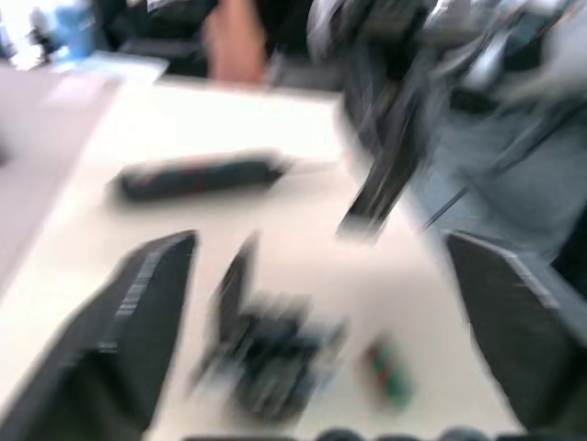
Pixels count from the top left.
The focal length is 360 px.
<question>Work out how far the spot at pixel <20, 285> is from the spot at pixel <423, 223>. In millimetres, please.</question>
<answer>about 382 millimetres</answer>
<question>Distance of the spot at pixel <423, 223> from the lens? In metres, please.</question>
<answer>about 0.402 metres</answer>
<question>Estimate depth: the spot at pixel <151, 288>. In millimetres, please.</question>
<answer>about 70 millimetres</answer>
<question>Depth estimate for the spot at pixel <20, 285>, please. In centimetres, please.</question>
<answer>about 27.9 centimetres</answer>
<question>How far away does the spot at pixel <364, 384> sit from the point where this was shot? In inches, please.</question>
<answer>about 9.9 inches</answer>
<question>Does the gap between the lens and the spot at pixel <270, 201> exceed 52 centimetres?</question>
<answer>no</answer>
